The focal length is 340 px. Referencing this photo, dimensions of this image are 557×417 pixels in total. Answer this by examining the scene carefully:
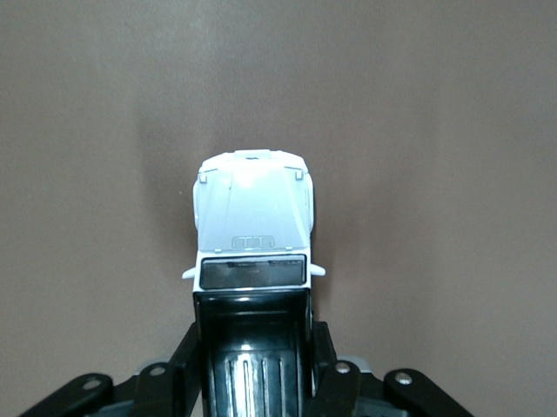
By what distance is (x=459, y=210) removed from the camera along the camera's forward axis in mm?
174

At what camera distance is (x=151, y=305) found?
170mm

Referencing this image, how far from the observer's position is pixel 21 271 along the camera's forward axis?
0.163 m

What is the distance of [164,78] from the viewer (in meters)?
0.155

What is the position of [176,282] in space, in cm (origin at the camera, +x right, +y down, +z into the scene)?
(-5.3, 3.5, 16.9)

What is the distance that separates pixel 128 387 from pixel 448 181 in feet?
0.550

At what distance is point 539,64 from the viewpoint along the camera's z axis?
16.6cm

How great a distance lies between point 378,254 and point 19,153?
7.07 inches

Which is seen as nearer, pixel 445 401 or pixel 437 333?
pixel 445 401

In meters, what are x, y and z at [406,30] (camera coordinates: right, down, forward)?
(0.060, -0.087, 0.159)

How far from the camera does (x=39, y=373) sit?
17.1 centimetres

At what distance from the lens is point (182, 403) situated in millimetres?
119

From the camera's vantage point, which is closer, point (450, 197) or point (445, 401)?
point (445, 401)

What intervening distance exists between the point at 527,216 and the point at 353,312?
0.346 feet

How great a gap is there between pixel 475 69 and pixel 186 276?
17.1 cm

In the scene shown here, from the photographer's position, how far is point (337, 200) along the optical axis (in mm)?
169

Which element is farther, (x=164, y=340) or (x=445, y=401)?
(x=164, y=340)
